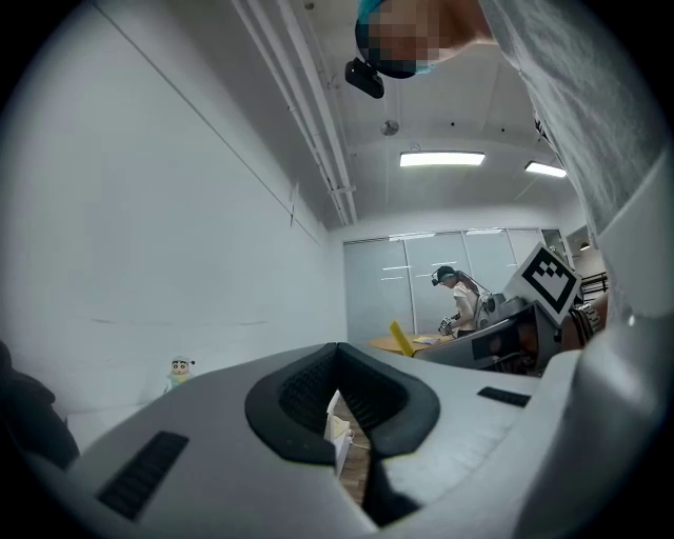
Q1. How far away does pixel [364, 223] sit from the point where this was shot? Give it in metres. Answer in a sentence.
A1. The depth of pixel [364, 223] is 2.709 metres.

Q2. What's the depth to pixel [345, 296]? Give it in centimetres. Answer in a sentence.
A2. From the lens, pixel [345, 296] is about 247.0 centimetres away.

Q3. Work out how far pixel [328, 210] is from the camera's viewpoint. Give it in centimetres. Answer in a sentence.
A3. Pixel [328, 210] is at a depth of 294.8 centimetres.

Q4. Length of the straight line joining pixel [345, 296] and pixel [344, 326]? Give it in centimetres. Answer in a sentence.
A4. Pixel [345, 296] and pixel [344, 326] are 47.2 centimetres apart.

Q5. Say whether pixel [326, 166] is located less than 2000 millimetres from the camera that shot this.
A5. Yes.

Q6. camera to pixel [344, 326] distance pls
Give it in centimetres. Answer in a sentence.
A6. Pixel [344, 326] is at a depth of 232.3 centimetres.

